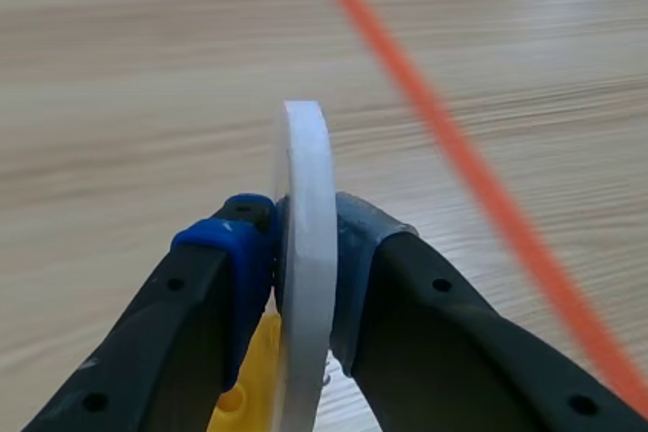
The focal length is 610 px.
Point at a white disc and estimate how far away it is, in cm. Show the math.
Position in the image: (304, 169)
Endpoints: (282, 302), (333, 305)
Apparent size = sqrt((333 - 282)^2 + (305 - 302)^2) = 51 px
Actual size: about 1.0 cm
Depth = focal length * actual size / apparent size = 610 * 1.0 / 51 = 12.0 cm
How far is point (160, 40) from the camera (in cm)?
36.4
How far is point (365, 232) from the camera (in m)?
0.13
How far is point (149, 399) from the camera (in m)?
0.08
